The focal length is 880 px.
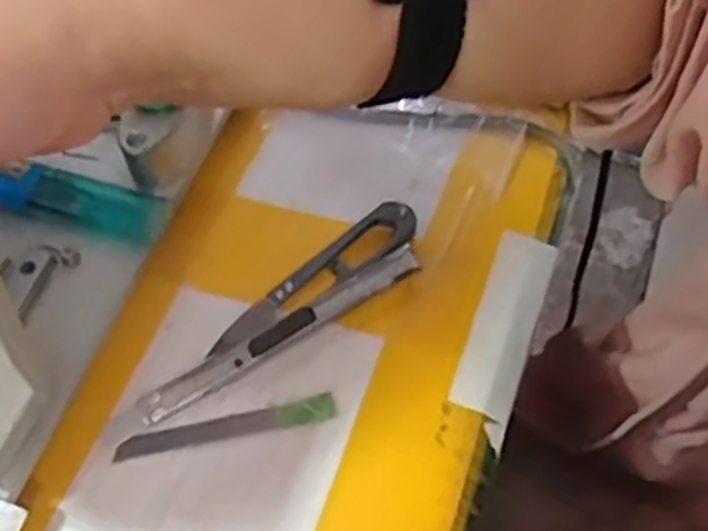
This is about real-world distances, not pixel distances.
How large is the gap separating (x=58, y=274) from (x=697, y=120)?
238 millimetres

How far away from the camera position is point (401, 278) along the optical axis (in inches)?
13.99

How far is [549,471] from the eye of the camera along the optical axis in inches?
20.97

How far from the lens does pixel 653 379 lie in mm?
385

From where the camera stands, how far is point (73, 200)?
0.356 metres

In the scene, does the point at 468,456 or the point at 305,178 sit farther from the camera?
the point at 305,178

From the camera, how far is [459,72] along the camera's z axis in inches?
11.25

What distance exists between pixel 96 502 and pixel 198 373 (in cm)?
6.0

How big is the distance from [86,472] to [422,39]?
0.194m

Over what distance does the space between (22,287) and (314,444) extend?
0.421ft

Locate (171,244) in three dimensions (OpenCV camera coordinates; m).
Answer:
(-0.078, -0.009, 0.372)

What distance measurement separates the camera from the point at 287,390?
331 millimetres

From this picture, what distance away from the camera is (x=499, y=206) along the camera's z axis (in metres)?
0.382

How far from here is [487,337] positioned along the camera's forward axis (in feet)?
1.130

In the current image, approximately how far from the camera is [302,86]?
267 millimetres

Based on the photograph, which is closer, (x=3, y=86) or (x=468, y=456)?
(x=3, y=86)

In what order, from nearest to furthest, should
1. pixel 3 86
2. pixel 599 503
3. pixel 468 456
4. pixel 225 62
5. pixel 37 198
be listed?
1. pixel 3 86
2. pixel 225 62
3. pixel 468 456
4. pixel 37 198
5. pixel 599 503

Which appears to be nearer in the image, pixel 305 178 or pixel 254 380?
pixel 254 380

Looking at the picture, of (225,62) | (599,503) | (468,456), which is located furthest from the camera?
(599,503)

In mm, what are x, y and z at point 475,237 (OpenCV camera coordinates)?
(52, -12, 375)

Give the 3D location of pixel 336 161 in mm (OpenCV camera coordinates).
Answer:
(-8, -48, 399)

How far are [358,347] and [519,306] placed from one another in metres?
0.068

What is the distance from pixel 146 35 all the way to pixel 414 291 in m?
0.161
